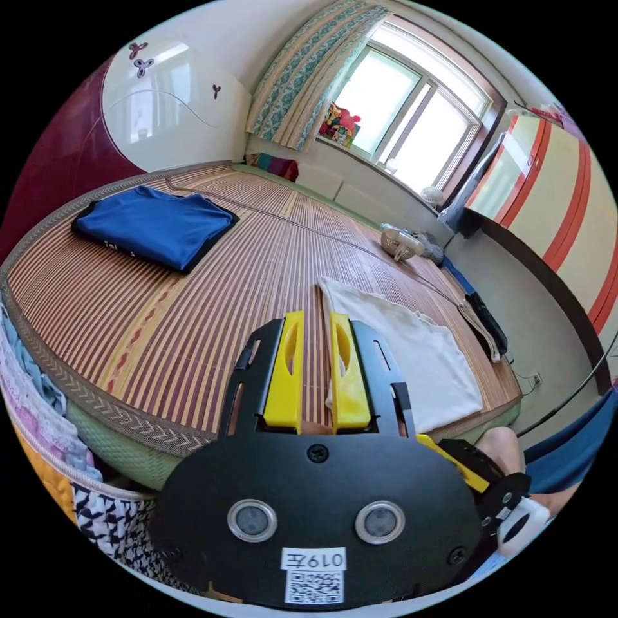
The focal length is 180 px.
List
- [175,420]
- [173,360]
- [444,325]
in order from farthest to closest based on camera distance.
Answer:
[444,325] > [173,360] > [175,420]

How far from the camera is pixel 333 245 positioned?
1141mm

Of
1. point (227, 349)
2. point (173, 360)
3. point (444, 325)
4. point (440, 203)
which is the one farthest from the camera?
point (440, 203)

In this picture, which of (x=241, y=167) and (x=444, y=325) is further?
(x=241, y=167)

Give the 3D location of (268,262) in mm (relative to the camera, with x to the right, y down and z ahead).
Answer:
(-185, -211, 708)

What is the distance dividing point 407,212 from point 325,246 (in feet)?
9.219

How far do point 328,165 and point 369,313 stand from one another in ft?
9.375

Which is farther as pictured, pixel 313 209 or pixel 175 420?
pixel 313 209

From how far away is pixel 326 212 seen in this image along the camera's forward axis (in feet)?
6.005

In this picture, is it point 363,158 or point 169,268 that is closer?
point 169,268

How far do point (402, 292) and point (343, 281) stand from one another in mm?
526

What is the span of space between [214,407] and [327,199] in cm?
311.2

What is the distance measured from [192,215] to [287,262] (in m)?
0.474

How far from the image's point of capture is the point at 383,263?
1342 millimetres

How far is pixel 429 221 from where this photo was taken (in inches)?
112.36

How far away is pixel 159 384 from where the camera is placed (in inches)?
10.59

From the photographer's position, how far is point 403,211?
2777 mm

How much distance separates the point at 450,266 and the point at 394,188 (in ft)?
5.775

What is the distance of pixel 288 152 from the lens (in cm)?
215.1

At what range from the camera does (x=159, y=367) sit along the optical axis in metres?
0.288

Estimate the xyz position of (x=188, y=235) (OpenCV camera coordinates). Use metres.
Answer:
(-0.447, -0.280, 0.525)

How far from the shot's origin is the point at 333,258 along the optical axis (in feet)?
3.233

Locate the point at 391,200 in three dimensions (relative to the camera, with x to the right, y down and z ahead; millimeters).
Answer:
(1382, -2008, 2666)
